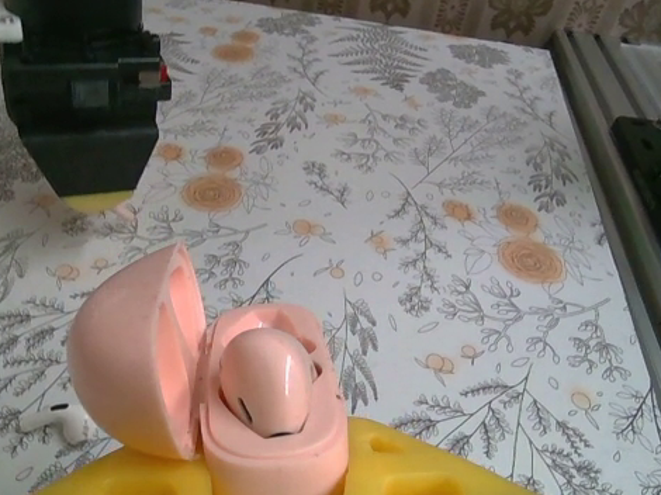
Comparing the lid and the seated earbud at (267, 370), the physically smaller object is the seated earbud.
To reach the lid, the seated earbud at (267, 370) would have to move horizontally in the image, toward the left.
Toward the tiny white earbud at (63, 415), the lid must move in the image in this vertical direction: down.
